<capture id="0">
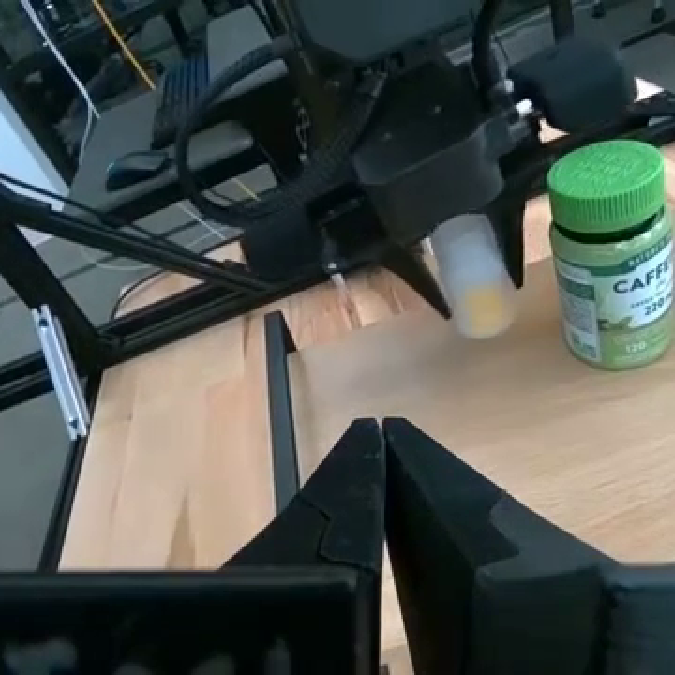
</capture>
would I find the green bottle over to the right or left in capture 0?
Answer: right
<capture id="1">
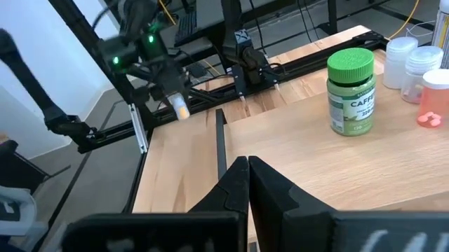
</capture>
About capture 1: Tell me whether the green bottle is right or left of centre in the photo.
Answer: right
